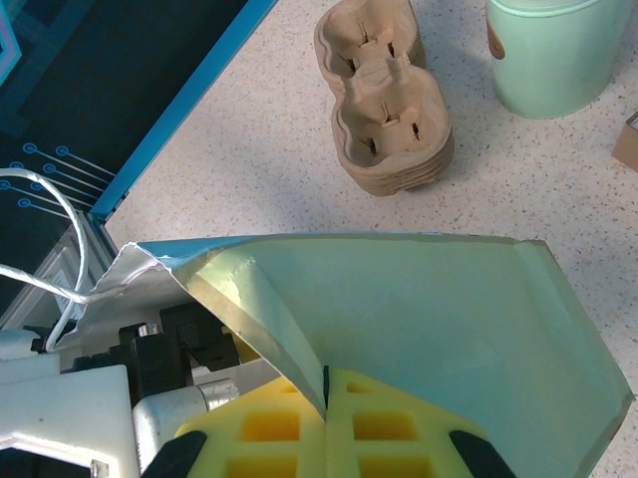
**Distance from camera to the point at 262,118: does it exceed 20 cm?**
Yes.

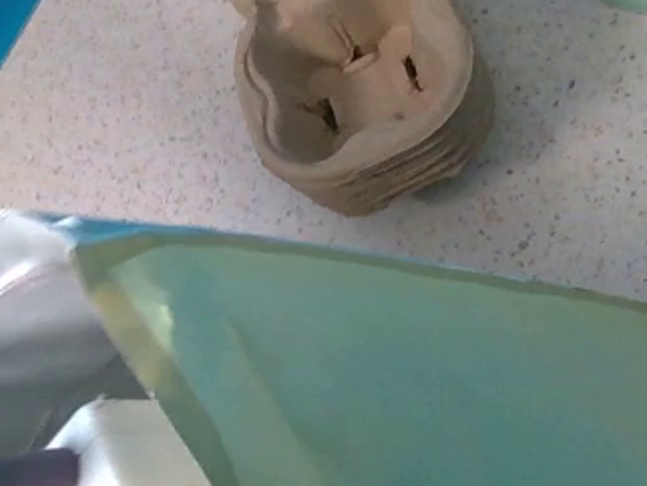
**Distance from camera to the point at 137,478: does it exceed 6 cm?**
Yes.

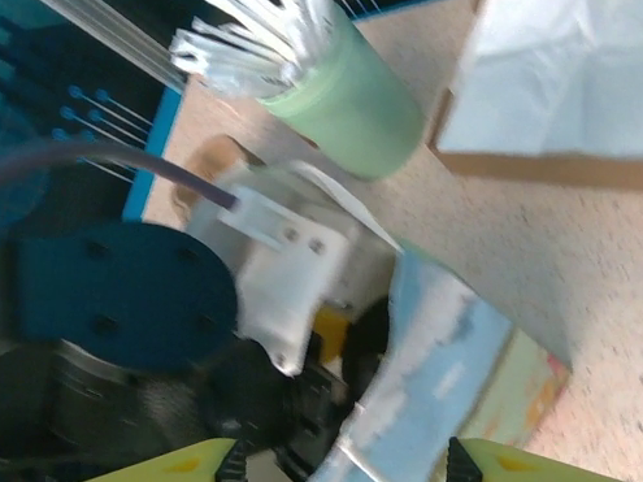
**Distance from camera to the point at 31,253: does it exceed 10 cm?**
Yes.

